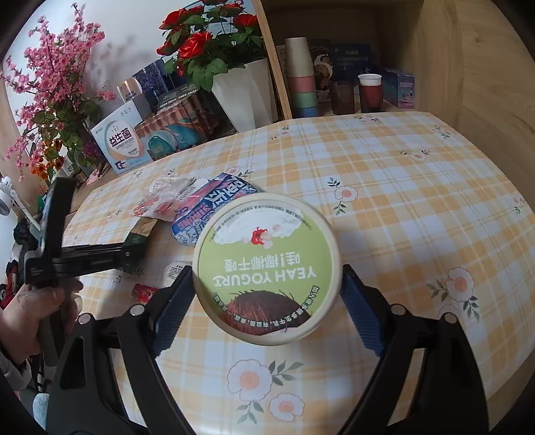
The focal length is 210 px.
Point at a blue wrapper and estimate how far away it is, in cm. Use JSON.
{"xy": [186, 228], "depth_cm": 24.2}
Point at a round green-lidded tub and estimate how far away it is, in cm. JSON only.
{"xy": [268, 265], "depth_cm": 10.3}
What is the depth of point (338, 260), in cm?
9.7
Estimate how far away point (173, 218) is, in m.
0.291
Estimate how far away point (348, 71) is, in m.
0.558
